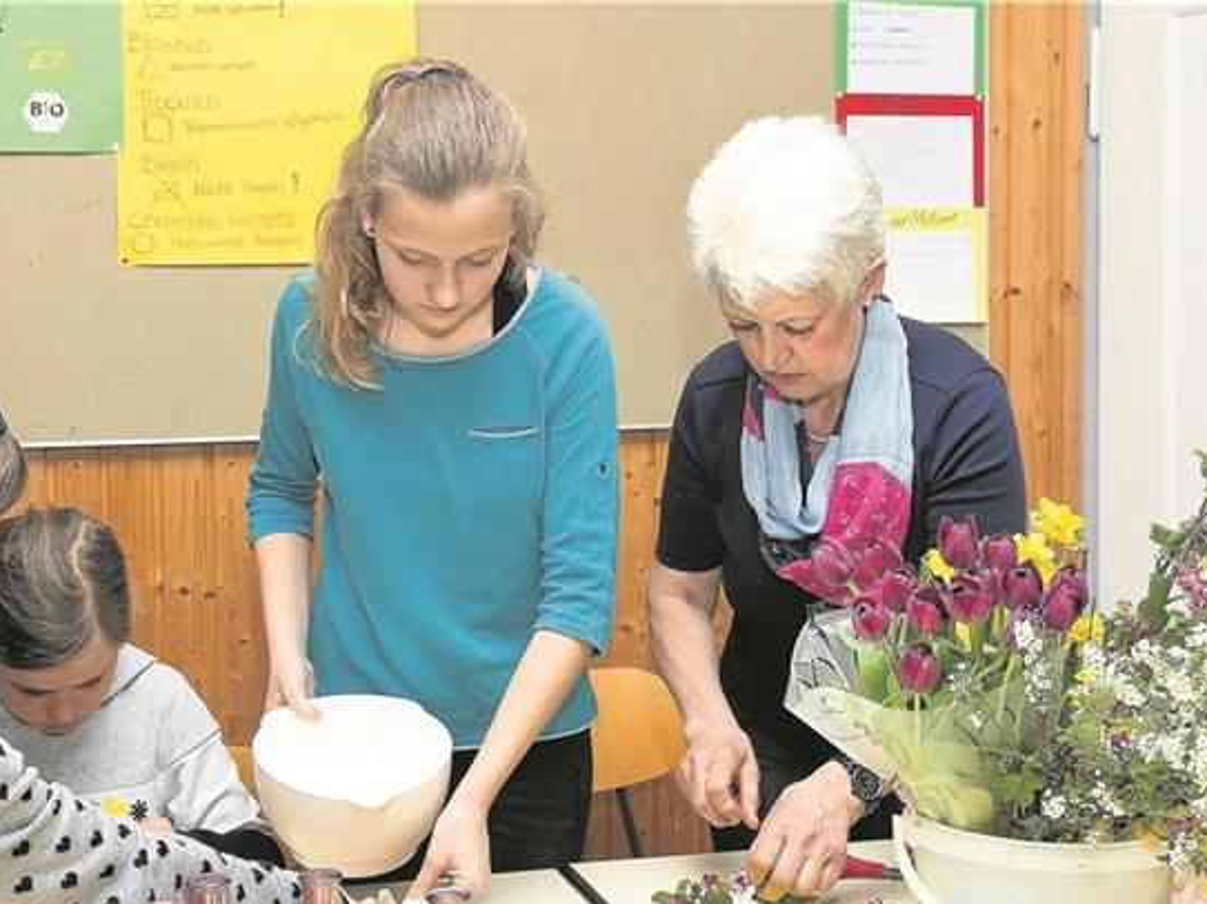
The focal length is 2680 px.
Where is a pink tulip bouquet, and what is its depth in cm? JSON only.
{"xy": [943, 649], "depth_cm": 213.6}
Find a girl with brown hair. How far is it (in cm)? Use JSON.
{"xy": [443, 467], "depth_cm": 282.5}
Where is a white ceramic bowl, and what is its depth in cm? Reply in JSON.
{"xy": [352, 780], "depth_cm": 246.9}
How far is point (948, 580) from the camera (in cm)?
214.7
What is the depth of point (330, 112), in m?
3.62
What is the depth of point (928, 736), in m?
2.16
